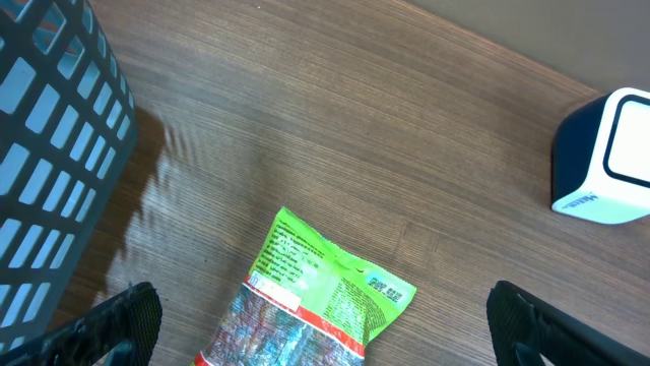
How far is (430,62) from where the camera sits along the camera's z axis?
1.357 feet

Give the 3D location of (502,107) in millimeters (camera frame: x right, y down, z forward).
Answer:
(221, -96, 409)

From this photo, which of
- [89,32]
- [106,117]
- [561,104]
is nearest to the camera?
[89,32]

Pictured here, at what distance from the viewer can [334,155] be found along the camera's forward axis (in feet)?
1.165

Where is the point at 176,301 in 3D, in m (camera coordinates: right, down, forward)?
(-0.132, 0.103, 0.289)

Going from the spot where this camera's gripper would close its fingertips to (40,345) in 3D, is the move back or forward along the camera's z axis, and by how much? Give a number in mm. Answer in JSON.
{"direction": "back", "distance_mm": 34}

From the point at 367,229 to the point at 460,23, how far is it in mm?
315

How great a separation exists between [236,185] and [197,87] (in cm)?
11.9

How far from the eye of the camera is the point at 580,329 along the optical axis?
66 millimetres

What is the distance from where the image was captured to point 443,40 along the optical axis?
428mm

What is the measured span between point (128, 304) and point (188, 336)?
9.30 inches

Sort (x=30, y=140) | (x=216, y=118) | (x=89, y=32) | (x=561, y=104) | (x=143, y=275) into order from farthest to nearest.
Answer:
(x=561, y=104) → (x=216, y=118) → (x=143, y=275) → (x=89, y=32) → (x=30, y=140)

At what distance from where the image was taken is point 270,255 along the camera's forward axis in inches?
11.19

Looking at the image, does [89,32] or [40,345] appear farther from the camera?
[89,32]

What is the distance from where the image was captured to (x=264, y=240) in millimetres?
317

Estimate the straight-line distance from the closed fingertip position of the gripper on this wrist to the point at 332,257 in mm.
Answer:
191

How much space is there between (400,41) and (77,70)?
34.8 cm

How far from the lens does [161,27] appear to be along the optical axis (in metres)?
0.372

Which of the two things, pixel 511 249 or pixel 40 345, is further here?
pixel 511 249

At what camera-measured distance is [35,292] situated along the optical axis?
0.735 feet

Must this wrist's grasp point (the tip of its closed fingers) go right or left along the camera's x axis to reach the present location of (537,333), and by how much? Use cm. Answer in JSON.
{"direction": "right", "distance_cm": 4.9}

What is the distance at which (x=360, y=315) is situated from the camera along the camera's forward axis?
0.864 feet

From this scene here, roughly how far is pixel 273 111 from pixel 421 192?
184mm

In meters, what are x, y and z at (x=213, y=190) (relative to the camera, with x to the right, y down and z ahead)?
(-0.110, 0.006, 0.324)

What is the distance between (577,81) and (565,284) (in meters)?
0.274

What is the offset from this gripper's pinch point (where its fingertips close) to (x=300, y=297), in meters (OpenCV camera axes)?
(-0.020, 0.059, 0.176)
